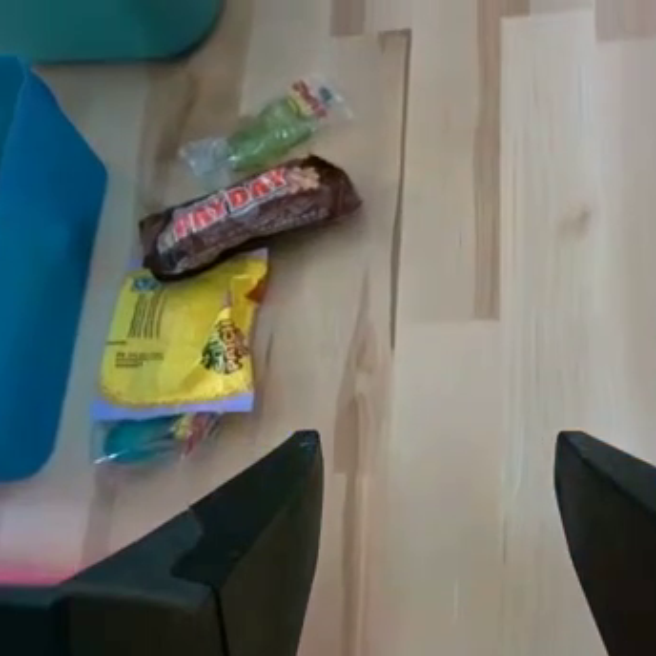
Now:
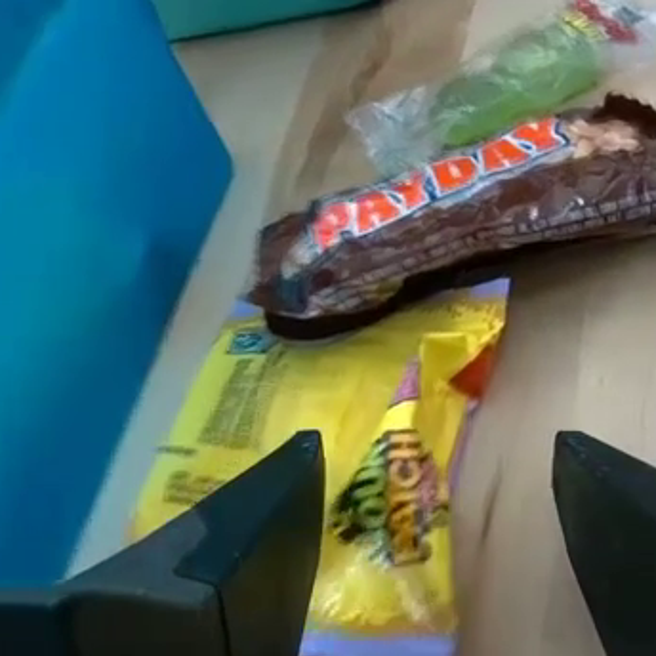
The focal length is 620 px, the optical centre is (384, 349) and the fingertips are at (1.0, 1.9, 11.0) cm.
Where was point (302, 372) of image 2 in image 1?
[174, 298]
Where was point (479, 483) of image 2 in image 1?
[263, 337]
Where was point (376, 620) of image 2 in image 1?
[225, 393]
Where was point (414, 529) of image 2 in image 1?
[235, 357]
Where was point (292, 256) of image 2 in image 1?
[162, 240]
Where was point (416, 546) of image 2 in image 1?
[236, 363]
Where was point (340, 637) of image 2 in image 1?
[210, 402]
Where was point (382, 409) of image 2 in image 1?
[216, 312]
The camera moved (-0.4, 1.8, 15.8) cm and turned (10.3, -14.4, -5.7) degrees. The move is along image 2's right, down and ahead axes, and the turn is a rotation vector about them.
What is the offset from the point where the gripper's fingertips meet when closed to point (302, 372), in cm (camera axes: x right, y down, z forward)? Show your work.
Same point in image 1: (174, 298)
Lens distortion: small
With the camera's turn undone = (174, 298) rotated by (-10.3, 14.4, 5.7) degrees = (338, 398)
Disparity in x = 338 - 302 = 36 px
Pixels from centre = 338 - 384 = -46 px
Depth = (focal length · move right - pixels from centre · move ahead) / disparity = (620 · (-0.4) - (-46) · 15.8) / 36 = (-248 - (-726.8)) / 36 = 478.8 / 36 = 13.3 cm
Right of the camera = (x - centre x) · depth / focal length = (302 - 384) · 13.3 / 620 = -1.8 cm
Down from the camera = (y - centre y) · depth / focal length = (372 - 349) · 13.3 / 620 = 0.5 cm
From the fingertips = (right, down, depth) - fingertips = (-1.8, 0.5, 13.3) - (1.0, 1.9, 11.0) = (-2.8, -1.4, 2.3) cm
Between the fingers? no
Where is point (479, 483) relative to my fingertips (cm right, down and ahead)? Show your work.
Same point in image 1: (263, 337)
Lens distortion: small
With the camera's turn undone = (263, 337) rotated by (-10.3, 14.4, 5.7) degrees = (416, 445)
Disparity in x = 416 - 479 = -63 px
Pixels from centre = 416 - 384 = 32 px
Depth = (focal length · move right - pixels from centre · move ahead) / disparity = (620 · (-0.4) - 32 · 15.8) / (-63) = (-248 - 505.6) / (-63) = -753.6 / (-63) = 12.0 cm
Right of the camera = (x - centre x) · depth / focal length = (479 - 384) · 12.0 / 620 = 1.8 cm
Down from the camera = (y - centre y) · depth / focal length = (483 - 349) · 12.0 / 620 = 2.6 cm
From the fingertips = (right, down, depth) - fingertips = (1.8, 2.6, 12.0) - (1.0, 1.9, 11.0) = (0.8, 0.7, 1.0) cm
Between the fingers? maybe
